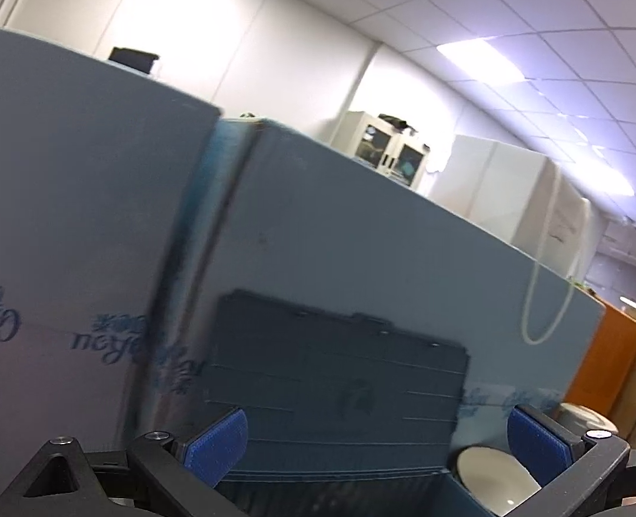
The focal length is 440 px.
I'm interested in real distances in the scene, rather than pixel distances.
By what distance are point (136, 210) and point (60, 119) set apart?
0.204 feet

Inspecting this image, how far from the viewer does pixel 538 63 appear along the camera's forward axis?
9.184 ft

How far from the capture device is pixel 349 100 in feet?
12.640

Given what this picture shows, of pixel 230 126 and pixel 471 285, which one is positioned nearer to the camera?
pixel 230 126

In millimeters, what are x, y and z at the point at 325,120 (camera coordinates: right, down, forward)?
(39, -1238, 3827)

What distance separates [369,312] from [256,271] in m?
0.080

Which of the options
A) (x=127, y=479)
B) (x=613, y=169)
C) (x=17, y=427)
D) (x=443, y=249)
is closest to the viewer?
(x=127, y=479)

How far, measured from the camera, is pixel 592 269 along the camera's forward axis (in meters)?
5.281

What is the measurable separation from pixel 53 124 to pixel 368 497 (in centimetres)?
29.2

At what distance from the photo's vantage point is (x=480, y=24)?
2.712m

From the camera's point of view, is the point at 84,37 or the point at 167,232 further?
the point at 84,37

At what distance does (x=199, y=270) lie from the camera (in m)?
0.213

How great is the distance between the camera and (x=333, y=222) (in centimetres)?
23.7

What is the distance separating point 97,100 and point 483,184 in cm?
31.8

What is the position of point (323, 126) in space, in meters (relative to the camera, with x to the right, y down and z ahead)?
(0.025, -1.182, 3.830)

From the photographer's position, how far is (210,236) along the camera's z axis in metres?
0.211

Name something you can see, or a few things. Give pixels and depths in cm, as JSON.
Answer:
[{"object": "dark blue plastic storage box", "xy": [342, 492], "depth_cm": 25.4}, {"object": "white ceramic bowl", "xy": [495, 479], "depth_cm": 34.9}]

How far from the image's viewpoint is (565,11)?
6.554 feet
